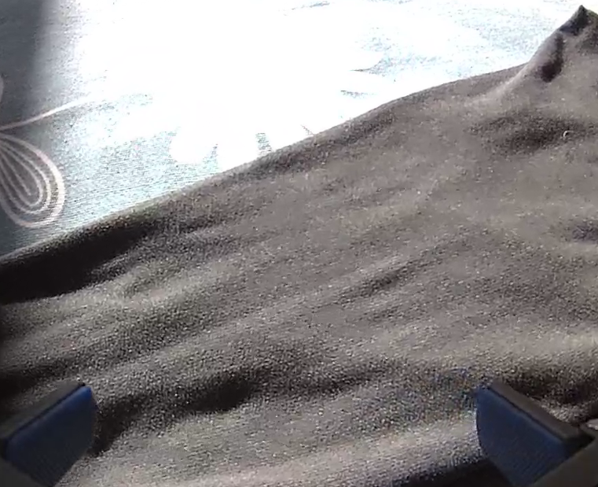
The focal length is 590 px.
the spot at (196, 64) depth estimate = 11.3 inches
distant one of the spot at (466, 175), the spot at (123, 374) = the spot at (466, 175)
the spot at (523, 204) distance from the spot at (196, 64) = 6.9 inches
the spot at (24, 167) camera depth = 9.5 inches
measured depth of the spot at (316, 135) = 9.4 inches
